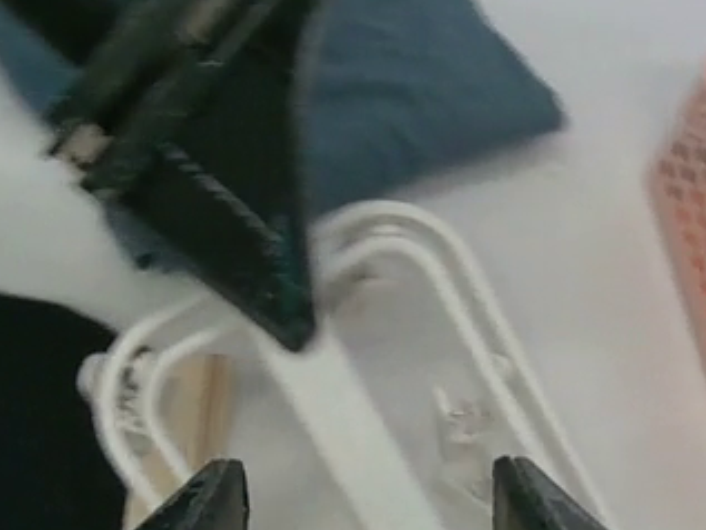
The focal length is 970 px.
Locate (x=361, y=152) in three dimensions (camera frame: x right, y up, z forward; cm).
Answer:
(0.5, 5.3, 46.9)

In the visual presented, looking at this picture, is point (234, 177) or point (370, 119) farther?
point (370, 119)

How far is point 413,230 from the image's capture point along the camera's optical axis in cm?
33.1

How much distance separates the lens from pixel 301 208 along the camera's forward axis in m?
0.288

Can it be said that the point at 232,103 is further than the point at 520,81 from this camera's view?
No

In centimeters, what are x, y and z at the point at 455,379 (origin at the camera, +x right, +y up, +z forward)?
(4.9, -5.5, 45.3)

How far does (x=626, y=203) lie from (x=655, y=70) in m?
0.112

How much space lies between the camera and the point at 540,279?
0.496 meters

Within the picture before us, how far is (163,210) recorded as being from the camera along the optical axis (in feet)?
0.900

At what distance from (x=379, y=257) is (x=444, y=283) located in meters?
0.023

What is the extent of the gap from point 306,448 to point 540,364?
0.128 metres

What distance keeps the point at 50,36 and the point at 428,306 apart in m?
0.244

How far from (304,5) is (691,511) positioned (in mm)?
310

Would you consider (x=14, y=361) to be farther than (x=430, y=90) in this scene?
No

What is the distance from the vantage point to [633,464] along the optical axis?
451 mm

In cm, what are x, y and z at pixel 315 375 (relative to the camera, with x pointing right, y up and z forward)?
(-1.1, -3.5, 30.0)

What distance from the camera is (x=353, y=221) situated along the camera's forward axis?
324mm

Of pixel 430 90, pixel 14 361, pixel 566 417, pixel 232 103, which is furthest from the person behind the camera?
pixel 430 90

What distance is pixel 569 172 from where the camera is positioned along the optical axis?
53.8 cm

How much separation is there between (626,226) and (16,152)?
31.6 cm

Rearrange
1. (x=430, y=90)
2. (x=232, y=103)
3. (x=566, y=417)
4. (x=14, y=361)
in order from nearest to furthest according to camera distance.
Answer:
(x=232, y=103) → (x=14, y=361) → (x=566, y=417) → (x=430, y=90)

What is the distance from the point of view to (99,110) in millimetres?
256

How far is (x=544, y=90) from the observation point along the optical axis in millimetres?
526
